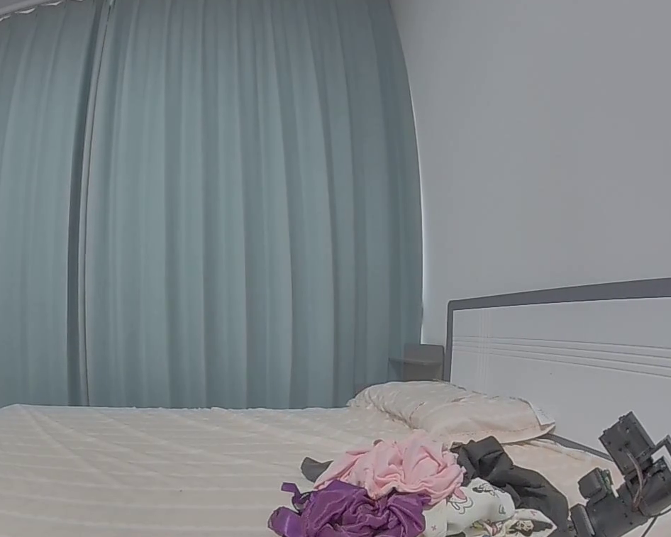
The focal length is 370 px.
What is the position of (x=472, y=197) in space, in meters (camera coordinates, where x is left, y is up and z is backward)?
(-0.587, 0.316, -1.647)

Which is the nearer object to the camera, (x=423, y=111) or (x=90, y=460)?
(x=90, y=460)

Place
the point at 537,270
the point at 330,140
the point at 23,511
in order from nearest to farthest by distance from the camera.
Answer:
the point at 23,511
the point at 537,270
the point at 330,140

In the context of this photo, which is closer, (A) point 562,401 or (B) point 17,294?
(A) point 562,401

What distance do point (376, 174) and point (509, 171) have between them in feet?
2.604

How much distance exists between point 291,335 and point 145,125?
51.76 inches

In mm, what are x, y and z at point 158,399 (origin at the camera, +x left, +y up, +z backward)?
(821, -592, -1515)

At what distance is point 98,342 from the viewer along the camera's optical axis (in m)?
1.492

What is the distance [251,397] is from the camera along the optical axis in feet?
5.380

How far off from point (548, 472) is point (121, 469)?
3.335ft

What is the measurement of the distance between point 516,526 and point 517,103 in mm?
1364

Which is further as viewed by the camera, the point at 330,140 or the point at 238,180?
the point at 330,140

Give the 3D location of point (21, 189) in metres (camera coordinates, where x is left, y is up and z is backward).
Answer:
(1.565, 0.533, -1.519)

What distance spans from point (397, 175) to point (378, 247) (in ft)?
1.376

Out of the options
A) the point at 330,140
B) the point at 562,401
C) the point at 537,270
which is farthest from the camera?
the point at 330,140

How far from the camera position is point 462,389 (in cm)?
149.8

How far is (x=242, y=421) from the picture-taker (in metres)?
1.155

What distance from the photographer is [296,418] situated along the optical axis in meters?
1.230

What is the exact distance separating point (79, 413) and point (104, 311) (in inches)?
23.40

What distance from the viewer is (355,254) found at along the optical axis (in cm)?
196.3

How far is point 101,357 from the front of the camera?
4.861 ft

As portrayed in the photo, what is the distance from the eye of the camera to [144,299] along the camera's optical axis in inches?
62.72

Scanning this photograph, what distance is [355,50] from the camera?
2.174 metres
